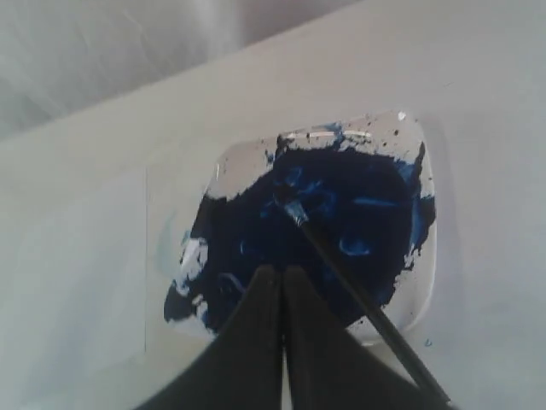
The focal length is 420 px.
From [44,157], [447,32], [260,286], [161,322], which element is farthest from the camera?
[44,157]

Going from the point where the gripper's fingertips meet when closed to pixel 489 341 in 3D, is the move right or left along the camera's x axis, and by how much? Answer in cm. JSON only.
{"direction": "right", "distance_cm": 14.0}

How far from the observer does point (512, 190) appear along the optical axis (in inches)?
13.21

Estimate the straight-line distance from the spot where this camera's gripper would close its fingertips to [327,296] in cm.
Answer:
23.1

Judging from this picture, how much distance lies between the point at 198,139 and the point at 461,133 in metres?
0.342

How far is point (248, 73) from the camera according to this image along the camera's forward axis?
2.124 feet

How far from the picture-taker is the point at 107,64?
88.0cm

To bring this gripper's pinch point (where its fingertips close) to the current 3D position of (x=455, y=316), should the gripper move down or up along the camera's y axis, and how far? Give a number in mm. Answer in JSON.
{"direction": "down", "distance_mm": 56}

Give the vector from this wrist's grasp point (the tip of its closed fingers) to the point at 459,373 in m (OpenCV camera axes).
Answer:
(0.119, 0.086, 0.153)

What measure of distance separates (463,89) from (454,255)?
0.190 meters

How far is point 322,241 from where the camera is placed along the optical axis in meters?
0.369

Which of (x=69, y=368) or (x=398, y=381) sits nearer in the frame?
(x=398, y=381)

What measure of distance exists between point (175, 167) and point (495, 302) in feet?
1.347

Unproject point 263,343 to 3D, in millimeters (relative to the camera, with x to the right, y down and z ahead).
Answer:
(-2, 29, 79)

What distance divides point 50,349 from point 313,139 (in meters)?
0.359

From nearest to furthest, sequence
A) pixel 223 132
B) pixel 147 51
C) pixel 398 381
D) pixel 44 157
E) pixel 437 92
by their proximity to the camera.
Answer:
pixel 398 381 → pixel 437 92 → pixel 223 132 → pixel 44 157 → pixel 147 51

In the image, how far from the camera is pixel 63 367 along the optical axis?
1.402 ft

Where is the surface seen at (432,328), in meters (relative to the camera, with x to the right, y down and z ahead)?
(0.112, 0.099, 0.297)

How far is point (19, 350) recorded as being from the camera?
0.472 m

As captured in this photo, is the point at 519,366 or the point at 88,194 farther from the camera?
the point at 88,194

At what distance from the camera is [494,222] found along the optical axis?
325mm

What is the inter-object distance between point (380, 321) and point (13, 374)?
400mm

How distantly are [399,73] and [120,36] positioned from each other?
1.895 feet

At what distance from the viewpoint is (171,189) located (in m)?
0.540

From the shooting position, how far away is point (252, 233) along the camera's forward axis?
0.421 metres

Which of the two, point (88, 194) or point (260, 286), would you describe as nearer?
point (260, 286)

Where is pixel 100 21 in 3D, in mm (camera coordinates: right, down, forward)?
(-326, -313, 804)
